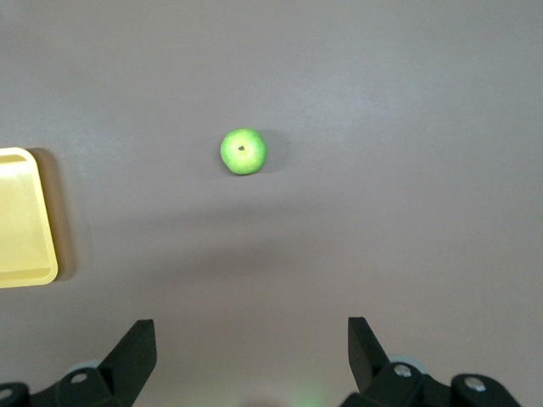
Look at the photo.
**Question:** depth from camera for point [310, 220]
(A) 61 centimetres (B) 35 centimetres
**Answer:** A

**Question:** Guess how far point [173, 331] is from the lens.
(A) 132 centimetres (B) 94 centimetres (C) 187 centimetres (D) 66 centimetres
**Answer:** D

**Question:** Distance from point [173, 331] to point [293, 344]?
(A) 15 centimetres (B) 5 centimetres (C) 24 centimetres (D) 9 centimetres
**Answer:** C

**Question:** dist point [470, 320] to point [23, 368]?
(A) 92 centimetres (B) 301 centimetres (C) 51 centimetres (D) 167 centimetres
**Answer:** A

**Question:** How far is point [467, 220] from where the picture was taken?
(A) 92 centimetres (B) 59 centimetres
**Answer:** B

